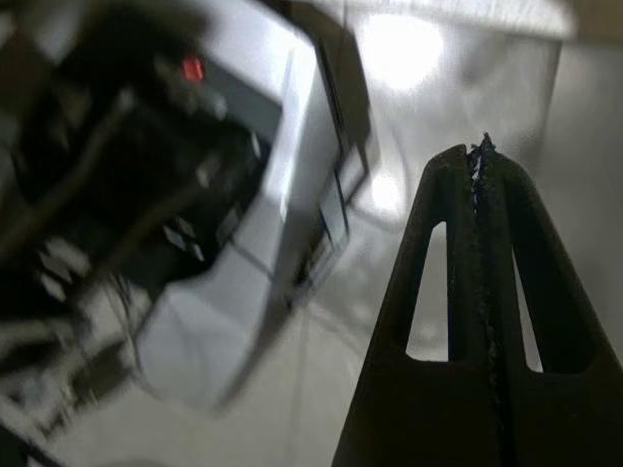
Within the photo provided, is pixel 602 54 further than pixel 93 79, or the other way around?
pixel 93 79

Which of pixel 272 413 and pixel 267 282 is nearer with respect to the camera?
pixel 267 282

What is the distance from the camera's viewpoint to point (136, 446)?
1524mm

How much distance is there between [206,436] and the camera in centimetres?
146.8

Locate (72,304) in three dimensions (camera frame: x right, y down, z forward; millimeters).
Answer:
(-303, 91, 895)

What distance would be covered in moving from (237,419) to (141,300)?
0.507m

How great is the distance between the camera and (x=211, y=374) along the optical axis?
1.062 metres

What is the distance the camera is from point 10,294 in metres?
0.824

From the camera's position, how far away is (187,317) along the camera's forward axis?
40.73 inches

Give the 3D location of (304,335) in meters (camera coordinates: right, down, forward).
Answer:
(-0.008, 0.201, 1.314)

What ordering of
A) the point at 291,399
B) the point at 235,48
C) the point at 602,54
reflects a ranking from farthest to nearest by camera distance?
the point at 291,399 > the point at 235,48 > the point at 602,54

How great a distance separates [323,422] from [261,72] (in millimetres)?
805

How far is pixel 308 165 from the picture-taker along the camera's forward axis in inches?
35.47

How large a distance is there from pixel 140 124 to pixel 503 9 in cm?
75.8

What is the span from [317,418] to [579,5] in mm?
1256

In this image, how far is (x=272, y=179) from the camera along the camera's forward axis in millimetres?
911

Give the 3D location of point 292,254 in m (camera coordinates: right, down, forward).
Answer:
(-0.024, 0.030, 0.963)

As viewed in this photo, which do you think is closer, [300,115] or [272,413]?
[300,115]

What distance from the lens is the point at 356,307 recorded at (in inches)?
49.78

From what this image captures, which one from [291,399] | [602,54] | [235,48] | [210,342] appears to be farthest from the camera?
[291,399]

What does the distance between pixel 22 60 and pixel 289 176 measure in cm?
39.1

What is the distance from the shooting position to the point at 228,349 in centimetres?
103.6

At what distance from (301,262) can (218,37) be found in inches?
13.27
